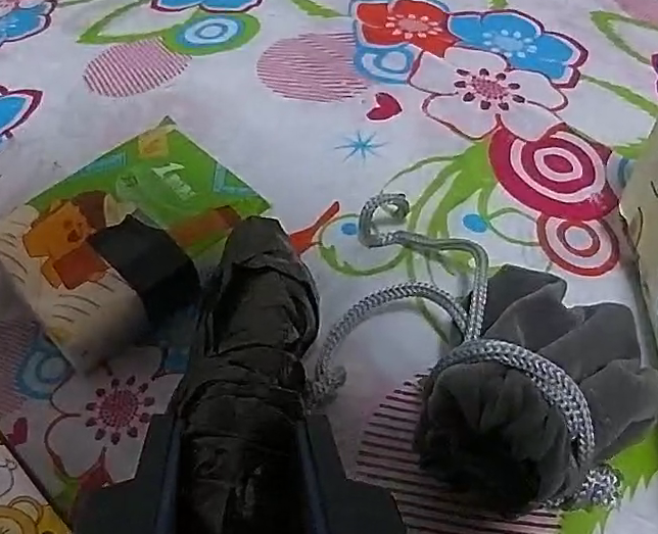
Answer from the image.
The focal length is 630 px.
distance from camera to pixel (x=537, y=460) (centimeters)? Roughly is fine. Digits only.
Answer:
11
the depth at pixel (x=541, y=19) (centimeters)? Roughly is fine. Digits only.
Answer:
31
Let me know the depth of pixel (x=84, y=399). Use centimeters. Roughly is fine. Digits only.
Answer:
16
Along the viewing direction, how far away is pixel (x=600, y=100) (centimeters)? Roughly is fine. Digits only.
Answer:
25
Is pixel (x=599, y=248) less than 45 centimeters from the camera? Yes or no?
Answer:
yes
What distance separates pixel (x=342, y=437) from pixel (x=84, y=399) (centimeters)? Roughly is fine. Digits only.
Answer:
7
